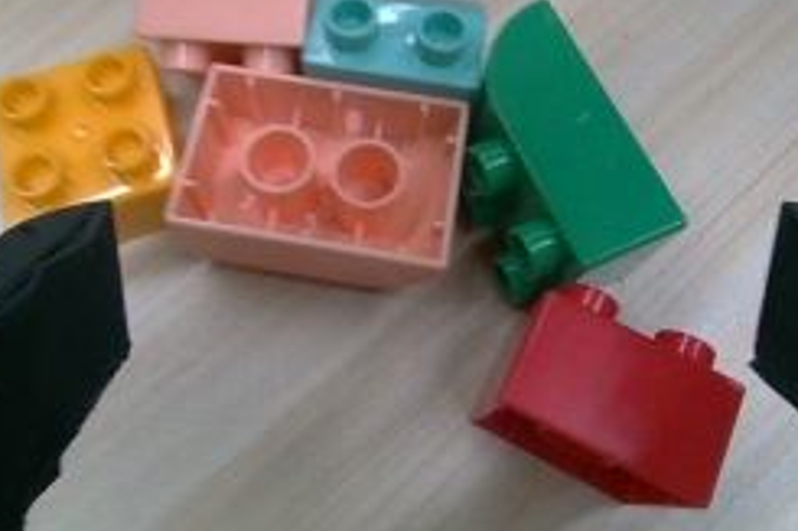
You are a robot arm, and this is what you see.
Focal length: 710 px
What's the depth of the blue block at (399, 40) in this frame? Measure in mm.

127 mm.

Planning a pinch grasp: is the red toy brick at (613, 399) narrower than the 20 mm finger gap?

No.

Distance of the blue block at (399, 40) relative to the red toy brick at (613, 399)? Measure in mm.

70 mm.

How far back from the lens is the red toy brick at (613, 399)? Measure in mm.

102 mm.

